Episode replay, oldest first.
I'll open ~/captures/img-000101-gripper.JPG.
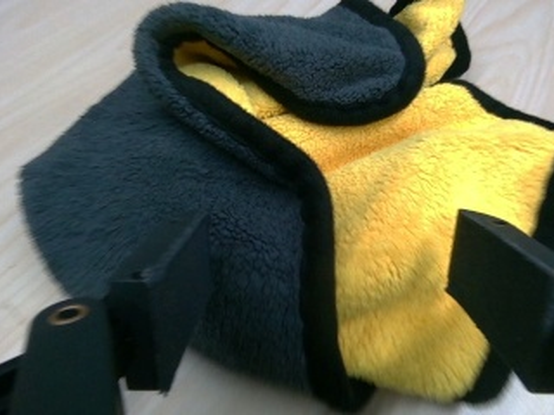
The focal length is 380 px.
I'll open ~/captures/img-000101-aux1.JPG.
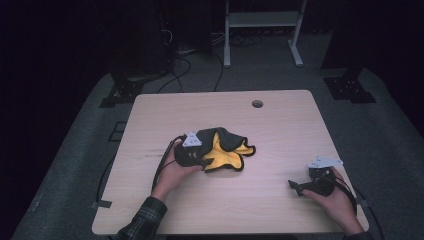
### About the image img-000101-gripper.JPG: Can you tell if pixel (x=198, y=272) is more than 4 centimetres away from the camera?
yes

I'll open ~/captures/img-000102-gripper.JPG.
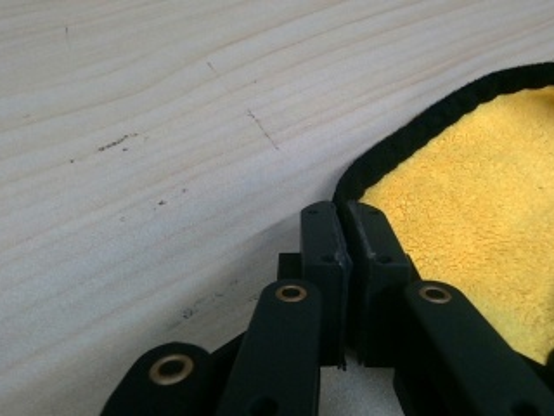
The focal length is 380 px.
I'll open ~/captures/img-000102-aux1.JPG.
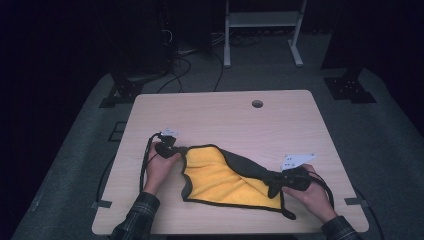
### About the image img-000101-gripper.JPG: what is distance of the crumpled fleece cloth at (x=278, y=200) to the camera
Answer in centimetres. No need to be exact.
12 centimetres

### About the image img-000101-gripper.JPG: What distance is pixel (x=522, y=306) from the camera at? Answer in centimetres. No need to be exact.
7 centimetres

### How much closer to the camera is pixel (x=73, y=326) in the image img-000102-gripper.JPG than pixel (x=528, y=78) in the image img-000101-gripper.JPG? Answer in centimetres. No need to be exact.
9 centimetres

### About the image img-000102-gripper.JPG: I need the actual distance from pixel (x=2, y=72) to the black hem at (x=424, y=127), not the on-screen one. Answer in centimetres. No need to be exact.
14 centimetres

